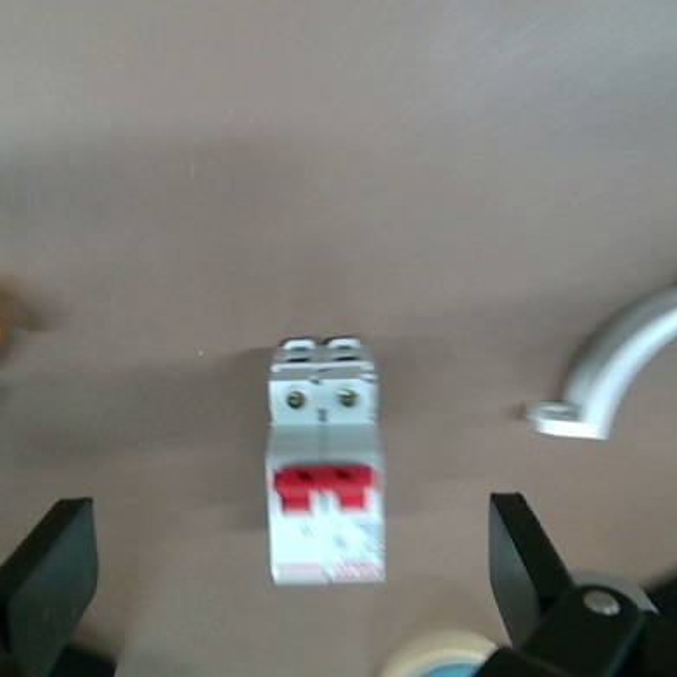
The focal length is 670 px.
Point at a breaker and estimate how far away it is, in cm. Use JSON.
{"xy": [326, 461], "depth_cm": 20.7}
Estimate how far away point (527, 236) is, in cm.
25.7
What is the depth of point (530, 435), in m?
0.276
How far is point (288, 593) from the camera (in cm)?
29.0
